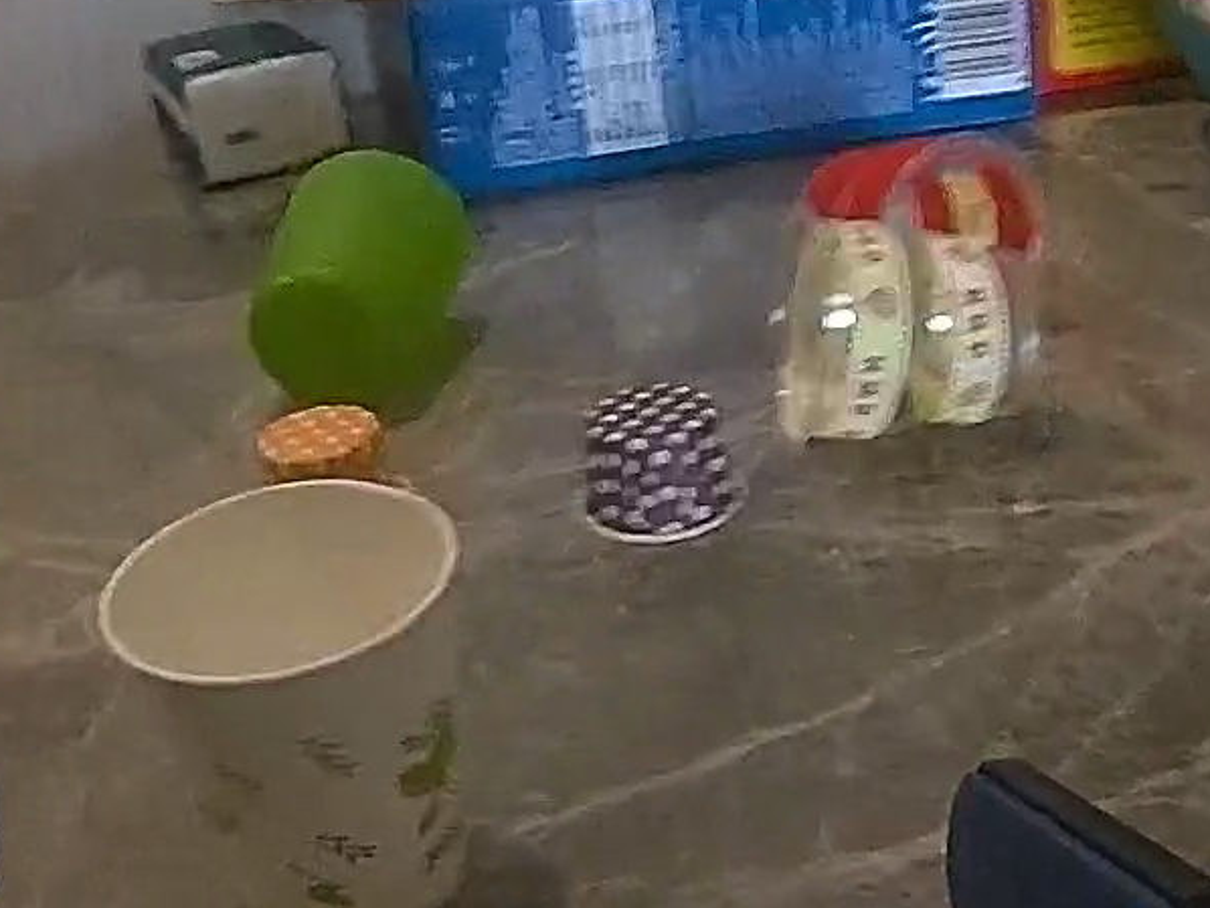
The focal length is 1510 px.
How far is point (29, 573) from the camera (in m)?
0.464
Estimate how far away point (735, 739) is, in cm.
34.3
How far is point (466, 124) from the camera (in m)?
0.704
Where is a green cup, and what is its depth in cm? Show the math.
Pixel: (371, 237)
Endpoints: (265, 265), (455, 296)
Apparent size = sqrt((455 - 265)**2 + (296 - 265)**2) = 193 px
Actual size ~ 7.0 cm
Distance from the camera = focal length * actual size / apparent size = 1510 * 7.0 / 193 = 54.8 cm
